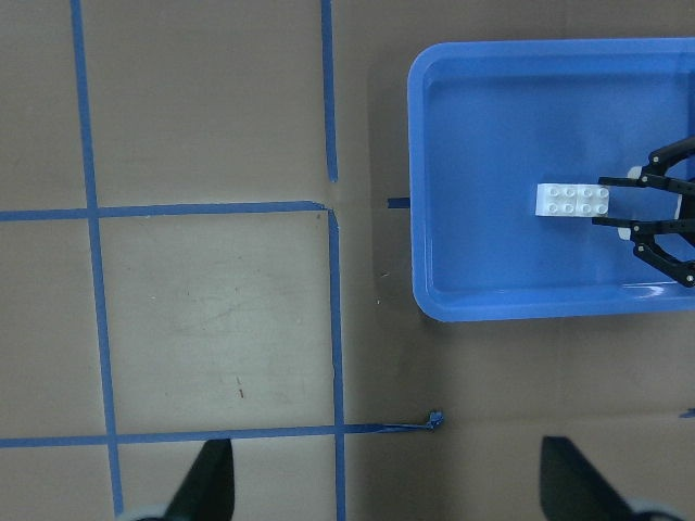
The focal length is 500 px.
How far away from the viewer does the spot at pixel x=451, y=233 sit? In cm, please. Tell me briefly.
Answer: 51.7 centimetres.
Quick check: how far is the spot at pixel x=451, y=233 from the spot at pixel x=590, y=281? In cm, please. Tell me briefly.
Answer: 15.6 centimetres or so.
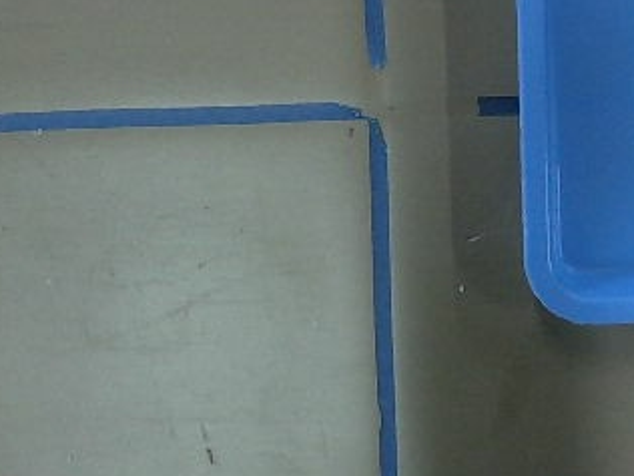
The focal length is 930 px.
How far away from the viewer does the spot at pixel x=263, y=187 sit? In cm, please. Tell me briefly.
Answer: 52.1 centimetres.
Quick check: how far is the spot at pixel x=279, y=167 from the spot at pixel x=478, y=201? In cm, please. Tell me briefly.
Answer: 11.2 centimetres or so.
